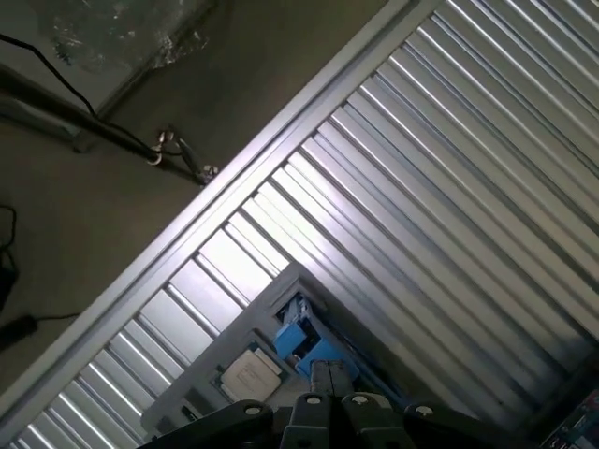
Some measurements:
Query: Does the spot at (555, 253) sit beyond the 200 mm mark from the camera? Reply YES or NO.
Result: YES
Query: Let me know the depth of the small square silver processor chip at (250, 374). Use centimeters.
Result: 31.9 cm
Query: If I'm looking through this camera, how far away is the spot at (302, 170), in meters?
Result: 0.346 m
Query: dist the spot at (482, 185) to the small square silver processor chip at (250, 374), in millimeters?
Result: 272 mm
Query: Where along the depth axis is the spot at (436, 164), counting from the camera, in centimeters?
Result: 34.6 cm
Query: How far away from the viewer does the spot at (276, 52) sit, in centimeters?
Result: 117.4 cm
